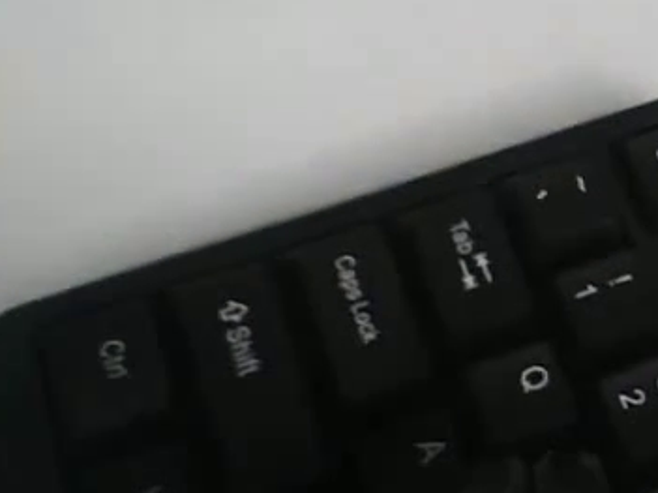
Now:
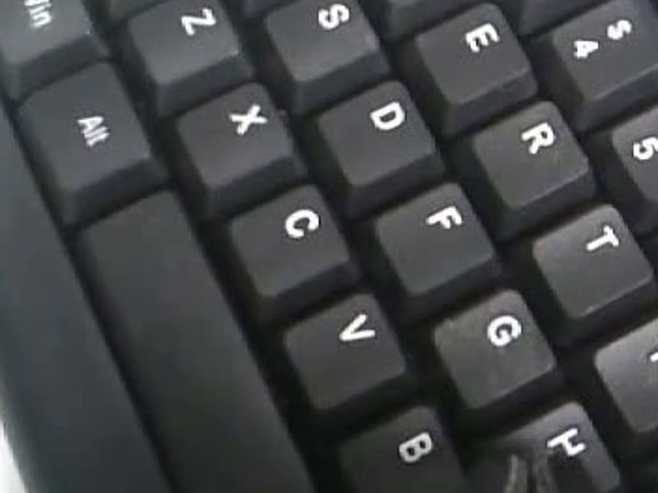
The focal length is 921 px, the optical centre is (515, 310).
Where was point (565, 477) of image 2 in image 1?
on the gripper
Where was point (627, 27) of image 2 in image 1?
out of view
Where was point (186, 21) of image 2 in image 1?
out of view
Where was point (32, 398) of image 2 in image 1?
out of view
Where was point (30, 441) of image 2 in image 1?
out of view
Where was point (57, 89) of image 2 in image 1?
out of view
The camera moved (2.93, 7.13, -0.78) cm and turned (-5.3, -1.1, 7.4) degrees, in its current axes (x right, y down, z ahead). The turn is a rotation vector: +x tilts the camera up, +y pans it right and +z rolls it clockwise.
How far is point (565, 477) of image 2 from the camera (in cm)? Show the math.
Match in image 1: it moves with the camera, so can't triangulate
Estimated depth ≈ 10.6 cm
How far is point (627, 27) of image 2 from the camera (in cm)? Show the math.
Match in image 1: out of view, so can't triangulate
Estimated depth ≈ 14.4 cm
